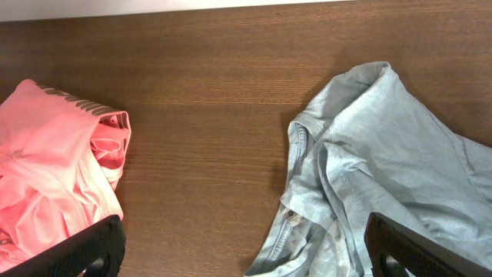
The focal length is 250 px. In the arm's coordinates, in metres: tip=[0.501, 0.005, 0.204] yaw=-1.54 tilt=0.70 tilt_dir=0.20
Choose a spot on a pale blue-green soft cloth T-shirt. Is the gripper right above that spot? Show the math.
Pale blue-green soft cloth T-shirt: at (380, 160)
Spot straight below the gripper: (268, 208)
Gap right in the picture ≈ 0.127 m
Gap up in the picture ≈ 0.054 m
Picture right, in the arm's axes = (cos(yaw), sin(yaw)) = (cos(-1.54), sin(-1.54)) = (0.031, -1.000)
Picture up, in the arm's axes = (-sin(yaw), cos(yaw)) = (1.000, 0.031)
Move = gap right * picture right + gap up * picture up = 0.127 * (0.031, -1.000) + 0.054 * (1.000, 0.031) = (0.058, -0.125) m
New position = tip + move = (0.501, 0.005) + (0.058, -0.125) = (0.559, -0.120) m
Length of the move = sqrt(0.058^2 + (-0.125)^2) = 0.138 m
Lined up (within 0.02 m)? 0.138 >= 0.02, so no
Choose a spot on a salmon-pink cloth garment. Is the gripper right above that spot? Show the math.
Salmon-pink cloth garment: at (65, 133)
Spot straight below the gripper: (268, 208)
Gap right in the picture ≈ -0.230 m
Gap up in the picture ≈ 0.080 m
Picture right, in the arm's axes = (cos(yaw), sin(yaw)) = (cos(-1.54), sin(-1.54)) = (0.031, -1.000)
Picture up, in the arm's axes = (-sin(yaw), cos(yaw)) = (1.000, 0.031)
Move = gap right * picture right + gap up * picture up = -0.230 * (0.031, -1.000) + 0.080 * (1.000, 0.031) = (0.073, 0.232) m
New position = tip + move = (0.501, 0.005) + (0.073, 0.232) = (0.574, 0.237) m
Length of the move = sqrt(0.073^2 + 0.232^2) = 0.243 m
Lined up (within 0.02 m)? 0.243 >= 0.02, so no
